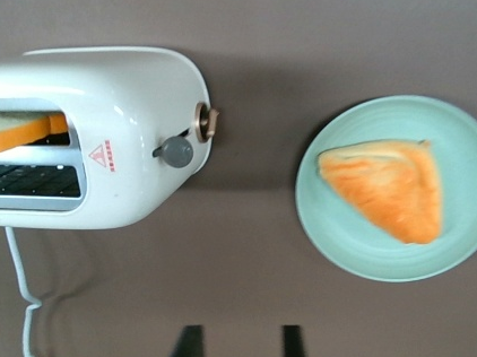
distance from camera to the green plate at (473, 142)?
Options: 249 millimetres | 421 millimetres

421 millimetres

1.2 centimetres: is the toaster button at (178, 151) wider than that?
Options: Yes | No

Yes

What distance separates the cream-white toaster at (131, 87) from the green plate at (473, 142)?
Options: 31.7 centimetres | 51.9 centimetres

31.7 centimetres

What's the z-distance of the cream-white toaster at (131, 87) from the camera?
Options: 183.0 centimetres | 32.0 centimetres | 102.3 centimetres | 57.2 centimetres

32.0 centimetres

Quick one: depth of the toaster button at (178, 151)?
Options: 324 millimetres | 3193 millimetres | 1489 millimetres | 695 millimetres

324 millimetres

